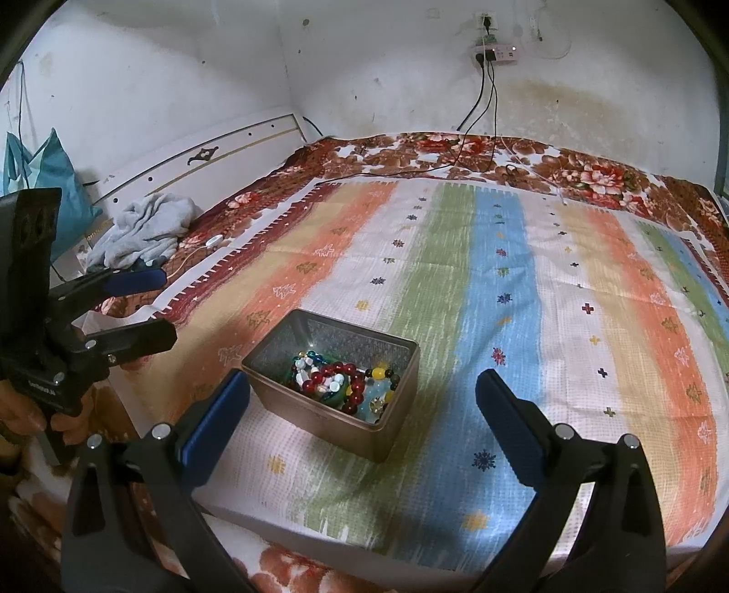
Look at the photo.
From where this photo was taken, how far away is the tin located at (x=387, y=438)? 20.4 cm
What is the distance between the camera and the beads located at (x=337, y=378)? 28.1 cm
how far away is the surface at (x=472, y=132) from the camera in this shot 95.6 cm
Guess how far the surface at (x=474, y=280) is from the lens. 40.1 cm
